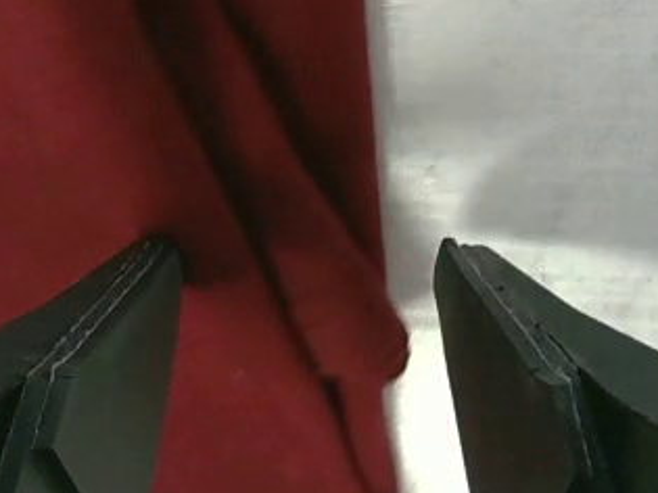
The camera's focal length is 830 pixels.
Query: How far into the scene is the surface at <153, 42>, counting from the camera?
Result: Its depth is about 13.9 centimetres.
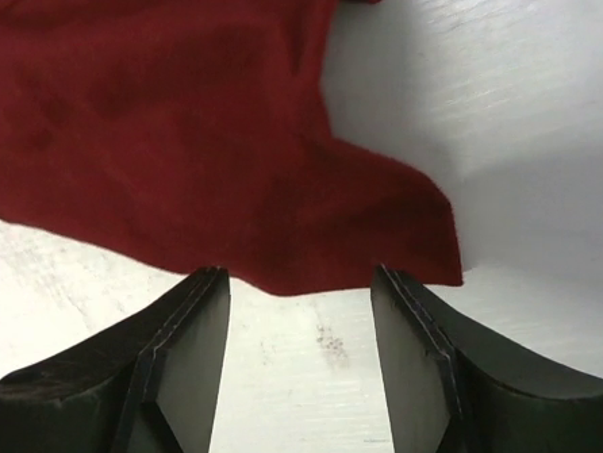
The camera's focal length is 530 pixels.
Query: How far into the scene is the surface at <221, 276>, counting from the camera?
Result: Its depth is about 13.7 centimetres.
